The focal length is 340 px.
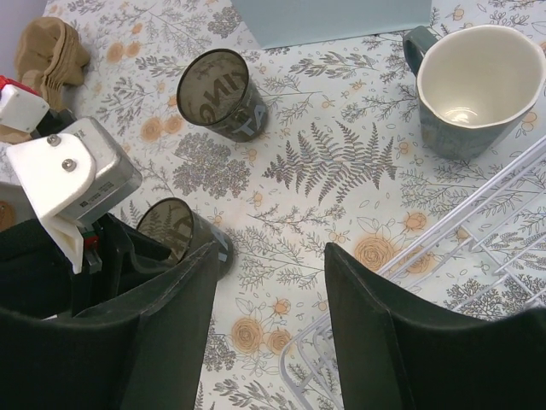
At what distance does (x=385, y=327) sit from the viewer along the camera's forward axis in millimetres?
68

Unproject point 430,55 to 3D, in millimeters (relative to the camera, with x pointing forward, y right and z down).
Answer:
(258, 122, -119)

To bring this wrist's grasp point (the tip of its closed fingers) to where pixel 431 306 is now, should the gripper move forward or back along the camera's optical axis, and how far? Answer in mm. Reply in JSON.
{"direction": "back", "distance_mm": 68}

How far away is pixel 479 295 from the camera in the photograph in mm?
312

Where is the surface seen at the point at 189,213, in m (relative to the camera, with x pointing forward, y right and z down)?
(0.331, -0.082, 0.004)

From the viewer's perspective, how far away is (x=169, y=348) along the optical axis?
0.082 m

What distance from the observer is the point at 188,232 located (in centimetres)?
33.4

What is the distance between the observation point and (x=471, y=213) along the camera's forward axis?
0.938 ft

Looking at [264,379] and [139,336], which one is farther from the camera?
[264,379]

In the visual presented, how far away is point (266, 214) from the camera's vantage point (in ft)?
1.343

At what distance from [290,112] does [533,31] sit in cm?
26.4

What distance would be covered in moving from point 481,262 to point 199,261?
0.994 feet

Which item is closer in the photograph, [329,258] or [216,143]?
[329,258]

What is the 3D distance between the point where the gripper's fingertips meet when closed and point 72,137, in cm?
10.7

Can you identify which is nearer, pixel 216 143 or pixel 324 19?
pixel 324 19

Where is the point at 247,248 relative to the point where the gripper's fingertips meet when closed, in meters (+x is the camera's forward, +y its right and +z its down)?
(0.261, -0.030, 0.029)

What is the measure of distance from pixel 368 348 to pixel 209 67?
0.372 meters

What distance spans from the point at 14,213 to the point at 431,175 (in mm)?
559

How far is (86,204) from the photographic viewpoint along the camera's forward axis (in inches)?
6.66

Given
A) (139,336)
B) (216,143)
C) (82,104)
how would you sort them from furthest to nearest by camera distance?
(82,104) → (216,143) → (139,336)

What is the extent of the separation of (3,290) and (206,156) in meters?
0.307

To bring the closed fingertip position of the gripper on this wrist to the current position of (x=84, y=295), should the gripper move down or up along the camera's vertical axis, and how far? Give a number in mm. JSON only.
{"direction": "down", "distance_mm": 33}

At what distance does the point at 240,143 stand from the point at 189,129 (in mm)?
87

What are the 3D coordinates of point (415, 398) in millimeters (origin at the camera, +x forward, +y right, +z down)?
(61, 26, 35)

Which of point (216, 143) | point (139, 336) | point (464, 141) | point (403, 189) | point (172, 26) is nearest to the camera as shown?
point (139, 336)

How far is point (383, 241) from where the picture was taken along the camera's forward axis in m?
0.355

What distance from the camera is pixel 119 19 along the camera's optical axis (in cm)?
58.1
